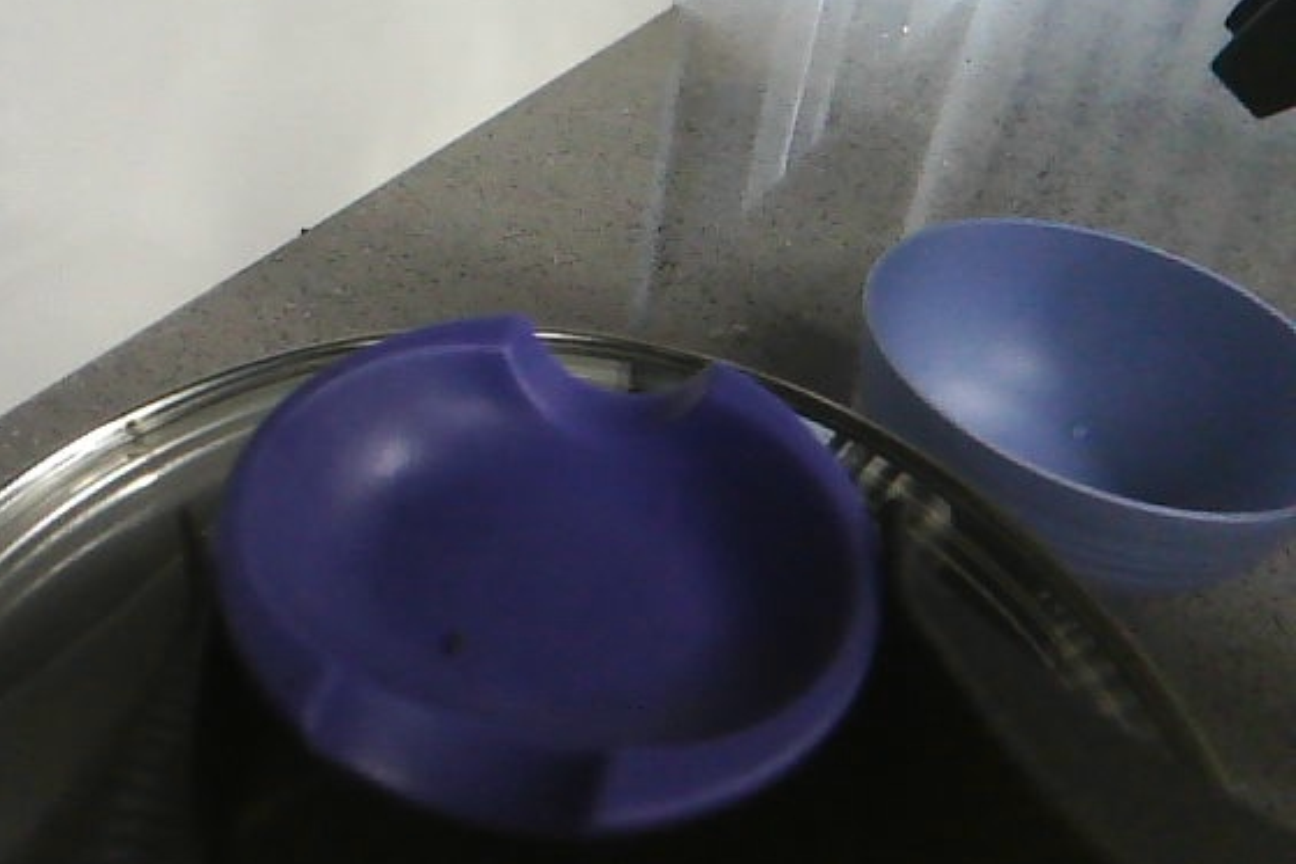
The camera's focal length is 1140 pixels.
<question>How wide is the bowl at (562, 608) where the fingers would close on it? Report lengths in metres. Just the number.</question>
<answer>0.059</answer>
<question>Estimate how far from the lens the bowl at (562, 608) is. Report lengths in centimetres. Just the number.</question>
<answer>11.3</answer>
